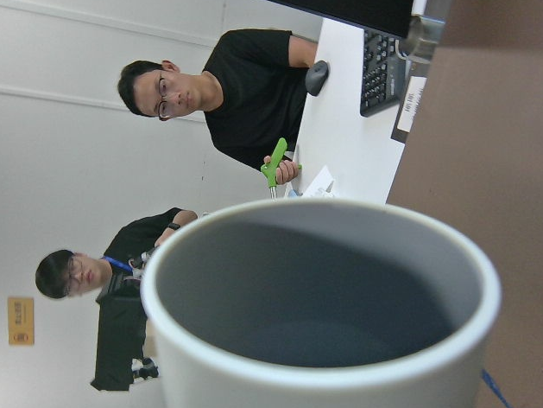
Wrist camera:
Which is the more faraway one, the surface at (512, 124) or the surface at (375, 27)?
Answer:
surface at (375, 27)
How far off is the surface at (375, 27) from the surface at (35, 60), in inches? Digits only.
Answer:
81.5
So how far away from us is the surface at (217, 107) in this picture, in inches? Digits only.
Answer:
54.3
